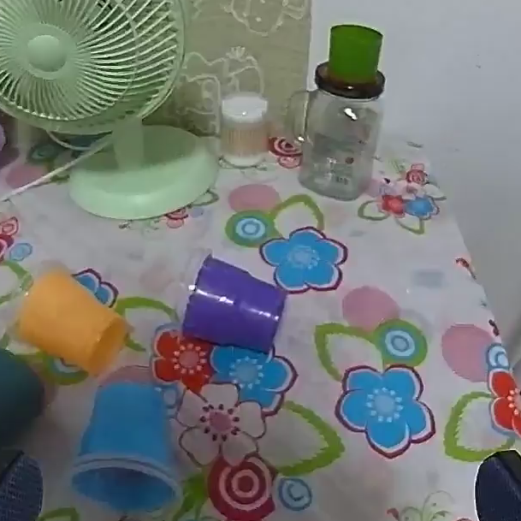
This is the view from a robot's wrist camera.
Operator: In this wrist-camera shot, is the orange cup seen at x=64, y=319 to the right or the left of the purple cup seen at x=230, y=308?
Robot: left
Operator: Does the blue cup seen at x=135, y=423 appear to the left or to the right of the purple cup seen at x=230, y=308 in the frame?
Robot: left
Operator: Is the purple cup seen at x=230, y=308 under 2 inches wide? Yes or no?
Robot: No.
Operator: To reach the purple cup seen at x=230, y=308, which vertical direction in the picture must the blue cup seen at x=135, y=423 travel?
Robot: up
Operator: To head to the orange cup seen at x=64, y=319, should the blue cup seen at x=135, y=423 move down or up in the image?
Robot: up
